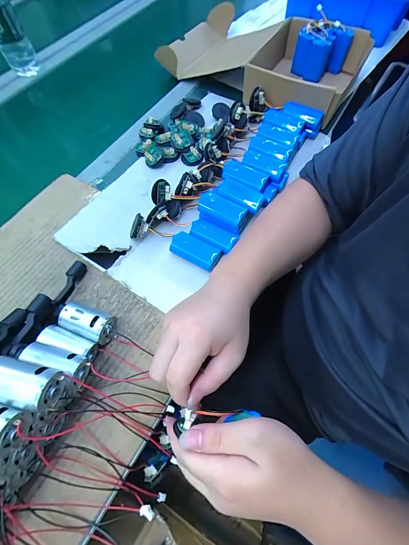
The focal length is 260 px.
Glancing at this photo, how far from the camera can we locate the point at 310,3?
569 mm

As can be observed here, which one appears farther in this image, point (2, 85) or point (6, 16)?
point (2, 85)

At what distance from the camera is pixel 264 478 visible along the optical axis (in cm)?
18.5

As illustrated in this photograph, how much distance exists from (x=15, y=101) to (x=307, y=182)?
2.166ft

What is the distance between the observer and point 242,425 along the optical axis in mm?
210

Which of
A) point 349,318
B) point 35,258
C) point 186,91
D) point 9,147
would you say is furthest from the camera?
point 9,147

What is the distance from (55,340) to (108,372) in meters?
0.071

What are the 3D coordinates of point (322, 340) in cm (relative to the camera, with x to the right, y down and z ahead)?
(14.5, 8.4, 31.9)

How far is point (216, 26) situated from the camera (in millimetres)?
639

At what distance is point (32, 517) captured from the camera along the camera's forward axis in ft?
0.789

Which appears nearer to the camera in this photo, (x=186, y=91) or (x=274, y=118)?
(x=274, y=118)

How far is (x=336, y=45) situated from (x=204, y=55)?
0.285 meters

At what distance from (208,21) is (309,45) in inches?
10.51

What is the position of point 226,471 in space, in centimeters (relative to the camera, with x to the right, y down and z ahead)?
(1.7, 15.0, 19.5)

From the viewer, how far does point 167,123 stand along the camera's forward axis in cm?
48.9

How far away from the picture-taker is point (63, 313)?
0.306 metres

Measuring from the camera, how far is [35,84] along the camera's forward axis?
23.90 inches

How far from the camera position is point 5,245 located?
1.264 feet

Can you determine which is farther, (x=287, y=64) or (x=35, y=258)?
(x=287, y=64)

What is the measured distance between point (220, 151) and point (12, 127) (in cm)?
51.7

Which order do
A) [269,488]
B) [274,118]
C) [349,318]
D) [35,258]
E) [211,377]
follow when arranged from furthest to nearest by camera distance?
[274,118]
[35,258]
[349,318]
[211,377]
[269,488]

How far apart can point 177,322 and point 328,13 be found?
0.688 m

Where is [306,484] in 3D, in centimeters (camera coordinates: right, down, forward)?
(7.6, 15.8, 19.2)
